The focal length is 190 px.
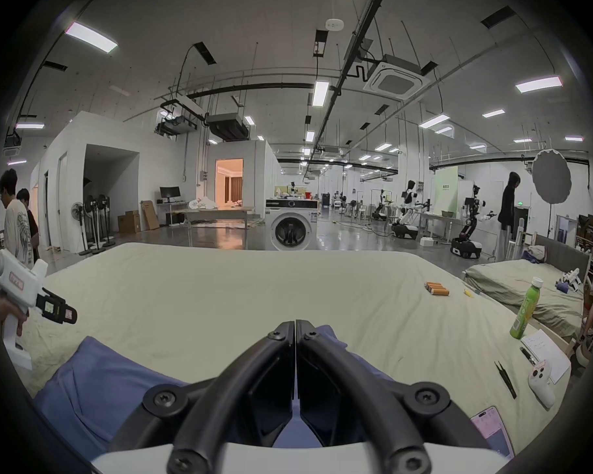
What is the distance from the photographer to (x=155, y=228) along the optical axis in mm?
4503

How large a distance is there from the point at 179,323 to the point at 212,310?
98 mm

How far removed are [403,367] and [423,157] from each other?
25.508 feet

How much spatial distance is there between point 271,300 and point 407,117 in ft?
26.484

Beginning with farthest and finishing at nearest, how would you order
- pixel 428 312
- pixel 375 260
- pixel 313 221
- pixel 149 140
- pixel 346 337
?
pixel 149 140 > pixel 313 221 > pixel 375 260 > pixel 428 312 > pixel 346 337

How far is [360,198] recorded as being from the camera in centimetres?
752.7

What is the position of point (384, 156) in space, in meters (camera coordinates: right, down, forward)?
(3.971, -3.666, 7.303)

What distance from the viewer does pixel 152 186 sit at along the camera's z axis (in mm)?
4460

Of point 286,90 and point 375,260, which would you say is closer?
point 375,260

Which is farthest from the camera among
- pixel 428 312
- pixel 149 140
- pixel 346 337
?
pixel 149 140

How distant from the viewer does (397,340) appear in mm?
330

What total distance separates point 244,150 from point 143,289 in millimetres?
6919

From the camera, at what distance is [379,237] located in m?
4.362

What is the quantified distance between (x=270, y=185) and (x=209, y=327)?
7419 millimetres

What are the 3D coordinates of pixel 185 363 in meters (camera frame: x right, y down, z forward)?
(-0.210, 0.234, 0.252)

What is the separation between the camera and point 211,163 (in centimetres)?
635.3

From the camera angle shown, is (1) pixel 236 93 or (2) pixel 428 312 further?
(1) pixel 236 93

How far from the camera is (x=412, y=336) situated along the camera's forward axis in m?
0.333

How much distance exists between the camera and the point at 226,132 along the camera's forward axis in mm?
5323

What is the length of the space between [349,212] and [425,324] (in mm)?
7458

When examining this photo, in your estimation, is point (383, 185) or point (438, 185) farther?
point (383, 185)

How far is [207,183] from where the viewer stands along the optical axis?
6.508 metres

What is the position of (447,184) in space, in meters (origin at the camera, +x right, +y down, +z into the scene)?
(4.133, -1.474, 3.854)
